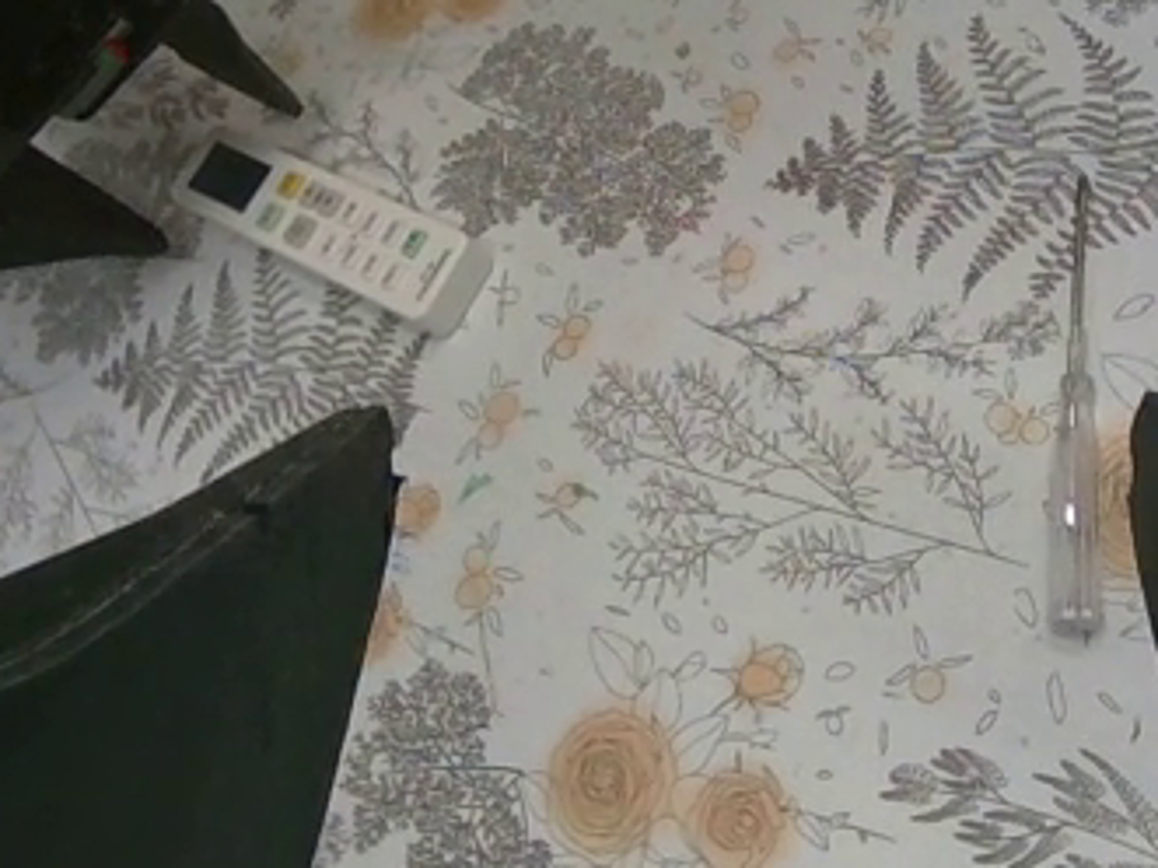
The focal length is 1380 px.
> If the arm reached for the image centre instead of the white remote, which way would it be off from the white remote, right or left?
right
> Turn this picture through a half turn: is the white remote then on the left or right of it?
right
